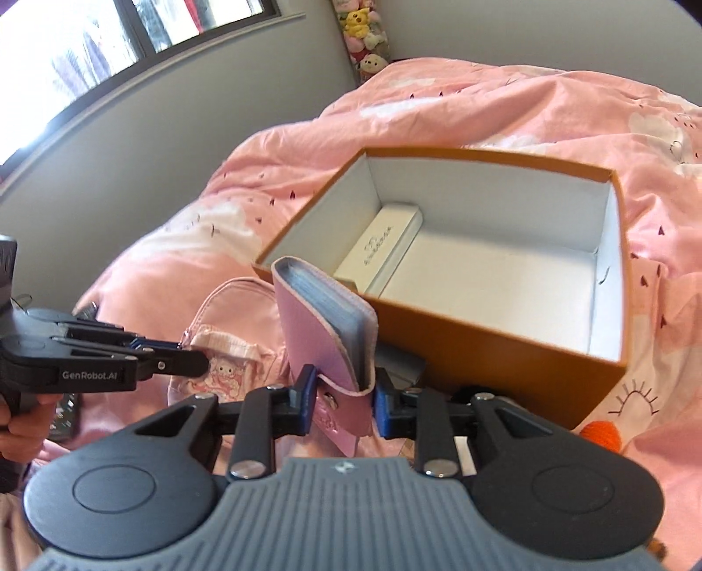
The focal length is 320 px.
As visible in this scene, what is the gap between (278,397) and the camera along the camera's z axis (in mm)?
98

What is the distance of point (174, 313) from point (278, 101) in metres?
1.59

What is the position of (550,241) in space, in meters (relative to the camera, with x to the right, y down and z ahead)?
(0.241, -0.063, 0.326)

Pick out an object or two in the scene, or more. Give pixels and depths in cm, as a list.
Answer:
- single white carton [382, 246]: 37.7 cm

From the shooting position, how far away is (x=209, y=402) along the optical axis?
83 millimetres

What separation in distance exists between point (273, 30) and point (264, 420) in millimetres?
1903

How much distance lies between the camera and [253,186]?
54.9 cm

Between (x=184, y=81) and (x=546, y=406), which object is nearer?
(x=546, y=406)

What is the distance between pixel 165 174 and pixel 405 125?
1.13 metres

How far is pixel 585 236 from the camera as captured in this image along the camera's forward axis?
290mm

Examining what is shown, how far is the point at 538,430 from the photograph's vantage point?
64 millimetres

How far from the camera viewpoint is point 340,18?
149.5 centimetres

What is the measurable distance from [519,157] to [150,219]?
137.2cm

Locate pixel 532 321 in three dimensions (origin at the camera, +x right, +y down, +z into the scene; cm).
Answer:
(18.5, 2.6, 28.4)

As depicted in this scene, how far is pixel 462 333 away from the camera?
188 millimetres

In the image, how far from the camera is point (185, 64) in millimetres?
1038

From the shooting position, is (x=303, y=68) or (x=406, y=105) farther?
(x=303, y=68)

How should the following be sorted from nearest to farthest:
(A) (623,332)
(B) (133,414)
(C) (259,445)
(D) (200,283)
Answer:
1. (C) (259,445)
2. (A) (623,332)
3. (B) (133,414)
4. (D) (200,283)
